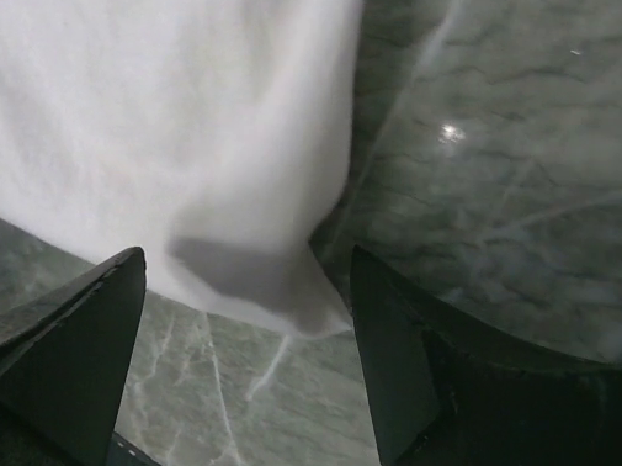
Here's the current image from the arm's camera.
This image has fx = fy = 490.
Which side would I find the white cloth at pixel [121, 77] on relative to my fingers, left or right?
Answer: left
